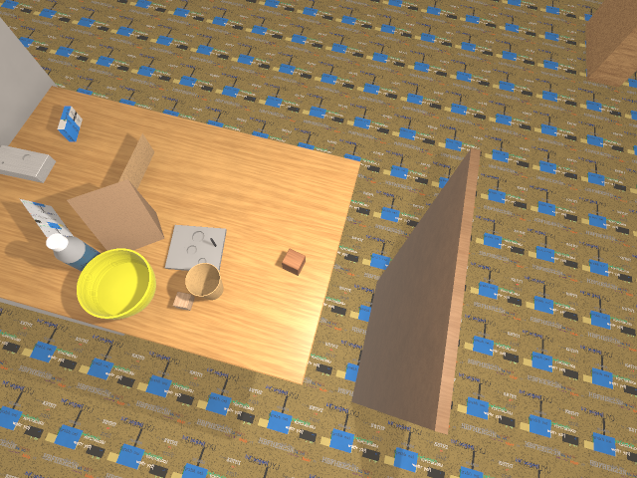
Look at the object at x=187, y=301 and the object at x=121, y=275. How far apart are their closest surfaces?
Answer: 2 inches
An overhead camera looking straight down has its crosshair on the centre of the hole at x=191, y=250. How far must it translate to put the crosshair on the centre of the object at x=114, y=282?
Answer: 6 inches
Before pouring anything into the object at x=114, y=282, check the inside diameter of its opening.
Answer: 5 inches
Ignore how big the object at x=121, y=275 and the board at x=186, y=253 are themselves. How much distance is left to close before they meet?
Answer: 1 inch
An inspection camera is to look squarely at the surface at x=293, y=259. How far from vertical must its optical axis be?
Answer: 0 degrees
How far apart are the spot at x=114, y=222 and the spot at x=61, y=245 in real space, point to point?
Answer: 4 inches
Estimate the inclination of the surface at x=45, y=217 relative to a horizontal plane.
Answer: 69 degrees
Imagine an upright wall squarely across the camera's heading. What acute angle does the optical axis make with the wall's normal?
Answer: 68 degrees
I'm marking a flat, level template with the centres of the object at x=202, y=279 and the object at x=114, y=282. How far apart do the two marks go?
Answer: 7 inches
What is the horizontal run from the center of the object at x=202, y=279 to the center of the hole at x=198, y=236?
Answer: 5 inches
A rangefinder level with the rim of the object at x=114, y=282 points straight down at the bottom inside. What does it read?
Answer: 2 inches
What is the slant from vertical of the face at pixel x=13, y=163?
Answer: 90 degrees
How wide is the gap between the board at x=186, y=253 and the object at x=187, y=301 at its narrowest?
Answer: 2 inches
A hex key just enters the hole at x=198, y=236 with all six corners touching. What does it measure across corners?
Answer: 1 inch
